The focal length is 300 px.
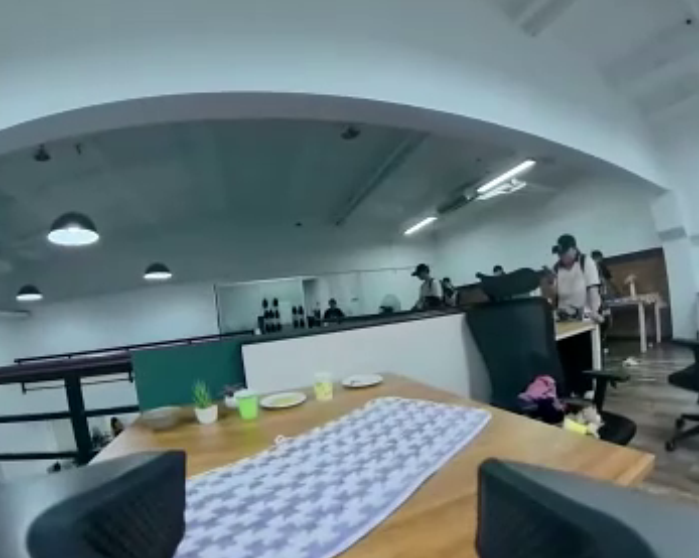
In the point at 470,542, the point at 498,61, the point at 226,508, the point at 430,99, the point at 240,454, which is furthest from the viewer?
the point at 498,61

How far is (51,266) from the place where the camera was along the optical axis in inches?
160.42

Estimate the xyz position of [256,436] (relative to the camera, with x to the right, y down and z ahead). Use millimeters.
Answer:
(-225, 382, 658)

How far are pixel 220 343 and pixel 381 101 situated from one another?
1.452m

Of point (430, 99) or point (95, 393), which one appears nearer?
point (430, 99)

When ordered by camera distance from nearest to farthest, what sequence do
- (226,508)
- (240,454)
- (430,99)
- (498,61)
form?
(226,508)
(240,454)
(430,99)
(498,61)

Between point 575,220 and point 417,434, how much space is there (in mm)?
4931

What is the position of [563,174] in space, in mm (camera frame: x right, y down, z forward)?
(3252, -1651, 4078)

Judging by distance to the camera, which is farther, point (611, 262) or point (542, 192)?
point (542, 192)

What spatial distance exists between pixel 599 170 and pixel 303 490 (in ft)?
11.906

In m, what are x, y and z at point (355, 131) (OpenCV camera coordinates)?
(0.072, -1.540, 3.050)

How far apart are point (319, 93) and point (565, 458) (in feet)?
5.492

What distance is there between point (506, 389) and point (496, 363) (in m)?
0.135

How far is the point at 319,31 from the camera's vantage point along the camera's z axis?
4.960ft

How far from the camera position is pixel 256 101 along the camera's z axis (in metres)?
1.377

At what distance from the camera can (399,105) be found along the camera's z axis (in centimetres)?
158.5

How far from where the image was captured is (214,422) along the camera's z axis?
782 millimetres

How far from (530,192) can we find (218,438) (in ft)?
18.101

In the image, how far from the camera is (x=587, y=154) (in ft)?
7.292

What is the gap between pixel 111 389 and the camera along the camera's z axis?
4.580m

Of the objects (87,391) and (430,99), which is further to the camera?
(87,391)

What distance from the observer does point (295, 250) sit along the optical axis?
210.48 inches

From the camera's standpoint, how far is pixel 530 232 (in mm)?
4568
